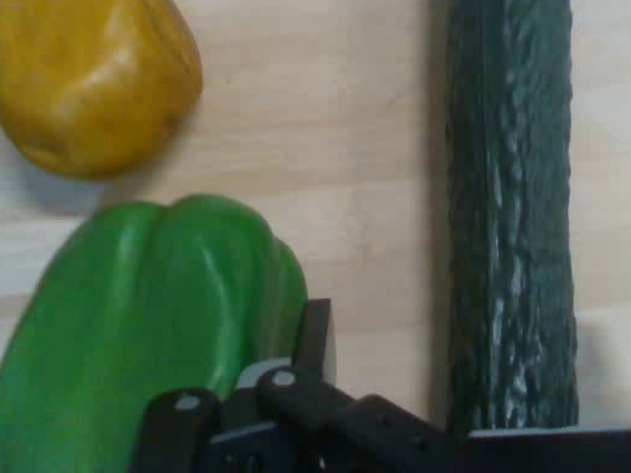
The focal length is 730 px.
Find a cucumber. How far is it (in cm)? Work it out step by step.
Position in the image: (512, 168)
Endpoints: (447, 167), (569, 166)
Size in pixels = √((569 − 447)² + (167 − 166)²) = 122 px
Real size ≈ 3.5 cm
Depth = focal length × real size / size in pixels = 730 × 3.5 / 122 = 20.9 cm
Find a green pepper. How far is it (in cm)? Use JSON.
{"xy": [139, 338], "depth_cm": 17.9}
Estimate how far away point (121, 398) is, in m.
0.174
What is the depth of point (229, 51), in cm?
27.4
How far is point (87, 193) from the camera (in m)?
0.257
